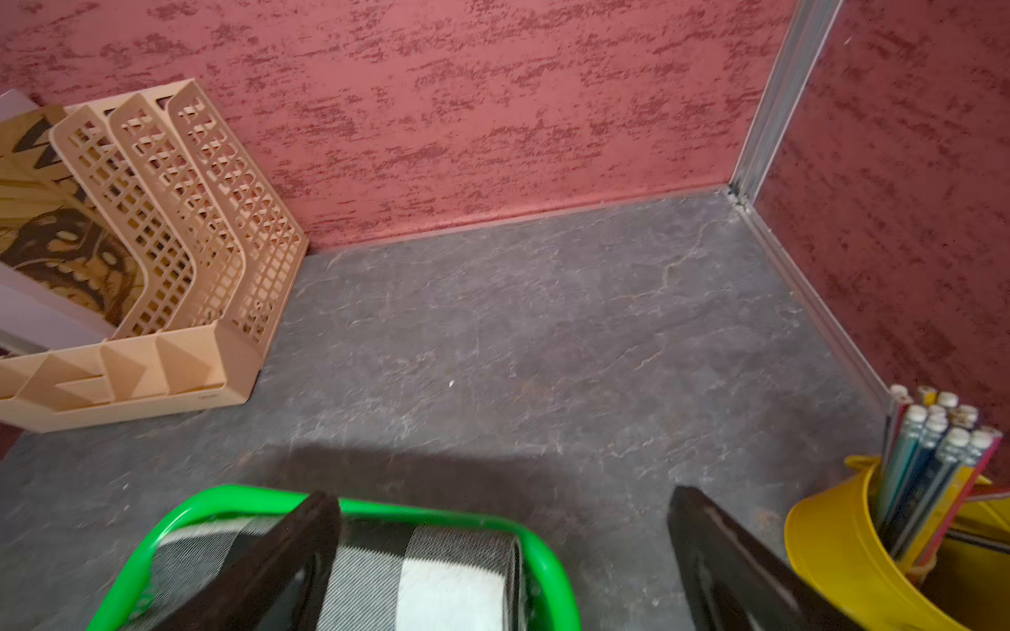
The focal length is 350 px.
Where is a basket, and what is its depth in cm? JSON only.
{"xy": [149, 148], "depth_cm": 49.3}
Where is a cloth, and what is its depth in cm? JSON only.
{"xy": [412, 577], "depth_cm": 22.3}
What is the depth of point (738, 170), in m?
0.60
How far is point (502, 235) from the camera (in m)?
0.62
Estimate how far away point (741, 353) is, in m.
0.43
